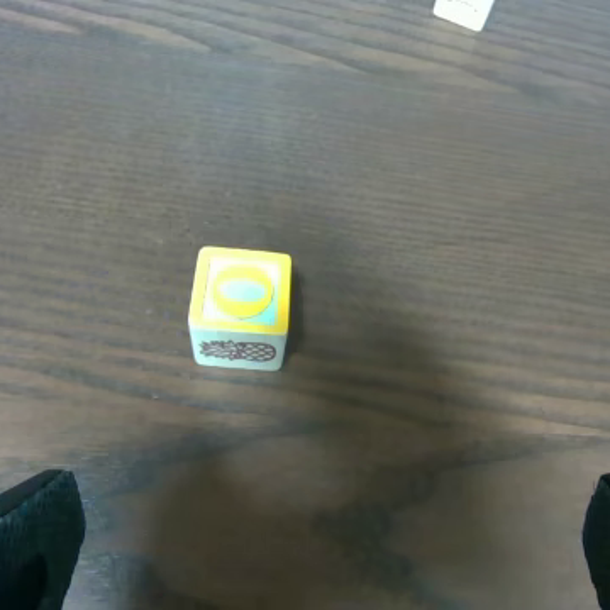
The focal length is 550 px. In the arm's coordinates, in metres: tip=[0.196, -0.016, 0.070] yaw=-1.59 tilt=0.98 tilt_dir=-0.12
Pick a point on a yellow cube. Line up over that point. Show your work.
Yellow cube: at (243, 305)
Where the gripper would land: (285, 551)
Gap right in the image: about -0.018 m
Gap up in the image: about 0.067 m
Image right, in the arm's axes = (cos(yaw), sin(yaw)) = (cos(-1.59), sin(-1.59)) = (-0.019, -1.000)
Image up, in the arm's axes = (-sin(yaw), cos(yaw)) = (1.000, -0.019)
Move = gap right * image right + gap up * image up = -0.018 * (-0.019, -1.000) + 0.067 * (1.000, -0.019) = (0.067, 0.017) m
New position = tip + move = (0.196, -0.016) + (0.067, 0.017) = (0.263, 0.001) m
Length of the move = sqrt(0.067^2 + 0.017^2) = 0.069 m
Lined up already (within 0.02 m)? 0.069 >= 0.02, so no
